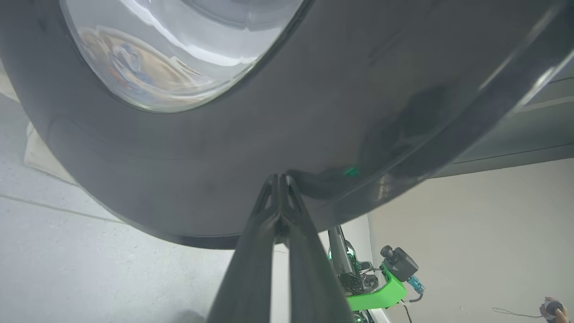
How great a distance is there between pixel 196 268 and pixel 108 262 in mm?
252

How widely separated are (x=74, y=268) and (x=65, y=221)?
0.096 meters

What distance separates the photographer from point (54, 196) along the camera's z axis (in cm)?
41.9

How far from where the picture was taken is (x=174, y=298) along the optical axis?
1.925ft

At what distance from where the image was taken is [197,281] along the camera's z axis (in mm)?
662

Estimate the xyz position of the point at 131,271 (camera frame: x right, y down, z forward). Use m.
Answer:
(-0.374, 0.271, 0.513)

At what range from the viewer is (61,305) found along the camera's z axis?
39.1 cm

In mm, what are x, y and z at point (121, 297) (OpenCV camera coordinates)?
(-378, 318, 483)

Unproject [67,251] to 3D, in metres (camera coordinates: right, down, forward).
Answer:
(-0.443, 0.188, 0.420)

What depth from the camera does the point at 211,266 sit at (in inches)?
28.38

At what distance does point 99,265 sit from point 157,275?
0.477 ft

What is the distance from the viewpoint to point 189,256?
660 millimetres

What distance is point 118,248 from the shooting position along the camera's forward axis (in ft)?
1.649

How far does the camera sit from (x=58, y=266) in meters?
0.402

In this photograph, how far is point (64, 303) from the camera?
1.299ft
